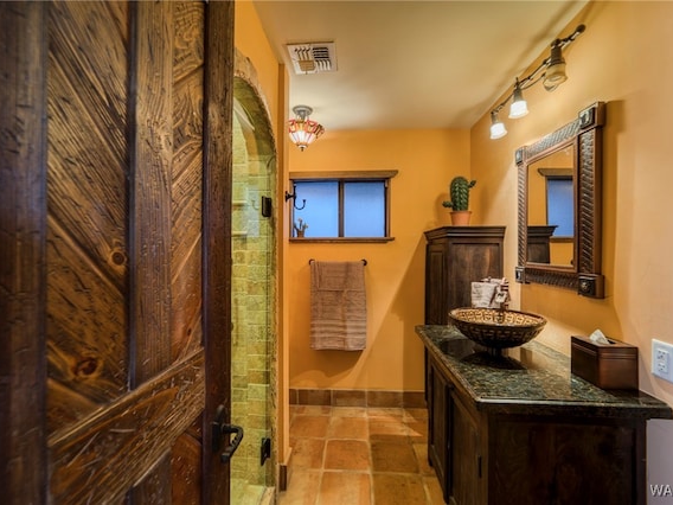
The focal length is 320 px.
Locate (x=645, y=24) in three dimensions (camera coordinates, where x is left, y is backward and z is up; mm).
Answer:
(-1141, -1187, 842)

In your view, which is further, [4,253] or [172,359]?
[172,359]

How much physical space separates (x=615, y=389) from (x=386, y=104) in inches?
88.0

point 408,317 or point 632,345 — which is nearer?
point 632,345

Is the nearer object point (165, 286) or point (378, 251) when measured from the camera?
point (165, 286)

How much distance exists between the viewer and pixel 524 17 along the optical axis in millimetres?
1588

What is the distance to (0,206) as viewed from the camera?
34 centimetres

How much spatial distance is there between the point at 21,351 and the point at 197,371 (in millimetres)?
403

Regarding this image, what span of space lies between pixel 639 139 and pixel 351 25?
137 centimetres

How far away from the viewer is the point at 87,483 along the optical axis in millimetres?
435

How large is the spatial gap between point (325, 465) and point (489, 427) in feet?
4.71

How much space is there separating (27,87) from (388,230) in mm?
2833

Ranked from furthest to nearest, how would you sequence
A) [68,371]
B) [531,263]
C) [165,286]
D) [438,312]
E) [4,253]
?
[438,312] > [531,263] > [165,286] > [68,371] > [4,253]

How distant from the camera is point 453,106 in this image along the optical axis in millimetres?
2555

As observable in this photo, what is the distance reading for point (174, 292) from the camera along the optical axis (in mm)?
645

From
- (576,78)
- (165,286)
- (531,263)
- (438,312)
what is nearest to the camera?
(165,286)

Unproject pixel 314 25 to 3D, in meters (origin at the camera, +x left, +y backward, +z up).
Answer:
(0.11, -1.66, 1.17)

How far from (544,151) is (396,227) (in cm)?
142

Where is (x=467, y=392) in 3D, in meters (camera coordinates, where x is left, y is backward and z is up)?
(-0.50, -1.22, -0.53)

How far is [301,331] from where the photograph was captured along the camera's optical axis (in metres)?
3.10

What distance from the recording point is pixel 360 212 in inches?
124

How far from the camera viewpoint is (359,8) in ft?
5.07

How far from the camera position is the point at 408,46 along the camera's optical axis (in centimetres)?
182
